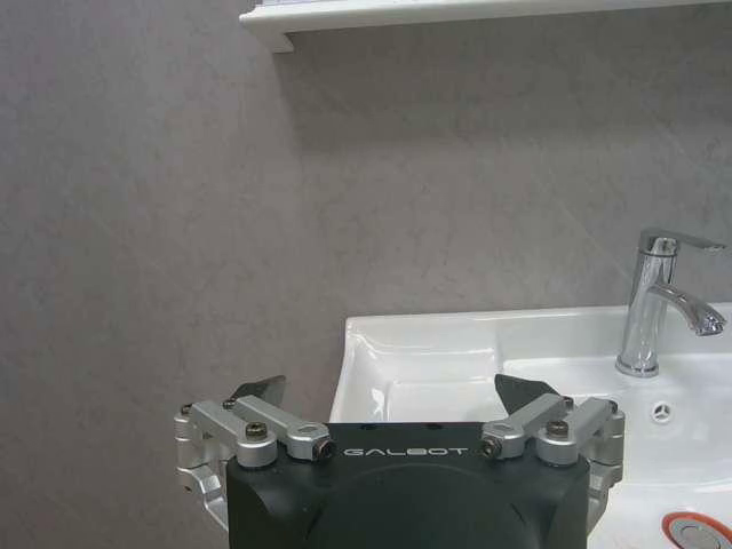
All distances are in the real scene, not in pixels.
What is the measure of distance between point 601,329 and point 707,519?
24.4 cm

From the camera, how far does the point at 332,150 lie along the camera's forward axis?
23.71 inches

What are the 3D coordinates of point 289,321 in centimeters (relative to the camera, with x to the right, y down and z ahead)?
(-11.6, 6.2, 67.5)

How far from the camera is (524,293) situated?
648mm

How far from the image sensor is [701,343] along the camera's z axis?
625mm

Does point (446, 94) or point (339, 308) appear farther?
point (339, 308)

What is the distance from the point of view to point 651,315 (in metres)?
0.563

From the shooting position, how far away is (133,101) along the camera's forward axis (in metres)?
0.599

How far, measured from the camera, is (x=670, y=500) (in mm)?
535

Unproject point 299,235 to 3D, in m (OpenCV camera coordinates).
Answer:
(-0.096, -0.064, 0.637)

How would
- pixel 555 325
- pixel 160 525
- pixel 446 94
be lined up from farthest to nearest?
pixel 160 525, pixel 555 325, pixel 446 94

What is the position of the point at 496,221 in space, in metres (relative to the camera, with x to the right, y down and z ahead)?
(0.178, -0.081, 0.620)

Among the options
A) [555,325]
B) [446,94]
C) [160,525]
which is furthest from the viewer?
[160,525]

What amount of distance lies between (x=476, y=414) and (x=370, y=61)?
46.1 cm

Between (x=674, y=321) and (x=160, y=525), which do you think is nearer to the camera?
(x=674, y=321)

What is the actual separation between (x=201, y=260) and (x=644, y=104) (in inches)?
24.85

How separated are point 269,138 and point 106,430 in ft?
1.812

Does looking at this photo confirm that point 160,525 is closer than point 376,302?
No

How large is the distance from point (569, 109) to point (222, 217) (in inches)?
19.11

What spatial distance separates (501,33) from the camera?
1.823 feet

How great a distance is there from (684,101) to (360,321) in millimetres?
510

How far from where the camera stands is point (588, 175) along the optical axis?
59.9 cm

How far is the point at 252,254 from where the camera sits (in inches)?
25.51
